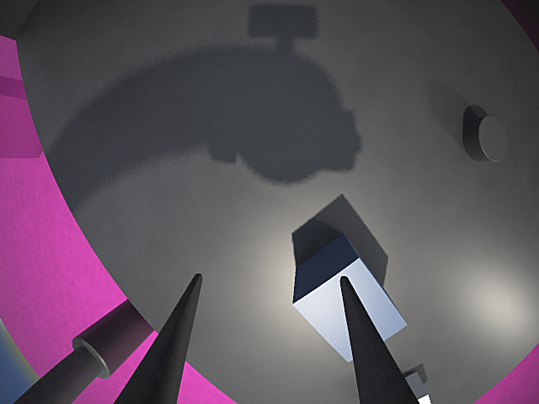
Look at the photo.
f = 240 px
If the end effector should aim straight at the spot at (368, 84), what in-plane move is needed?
right by 86 mm, up by 87 mm
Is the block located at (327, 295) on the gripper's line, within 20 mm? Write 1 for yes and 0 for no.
0
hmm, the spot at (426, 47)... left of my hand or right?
right
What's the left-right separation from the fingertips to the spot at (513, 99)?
right by 282 mm
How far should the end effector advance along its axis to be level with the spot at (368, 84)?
approximately 141 mm
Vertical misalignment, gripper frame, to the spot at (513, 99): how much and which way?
up by 112 mm
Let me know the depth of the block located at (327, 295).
approximately 149 mm
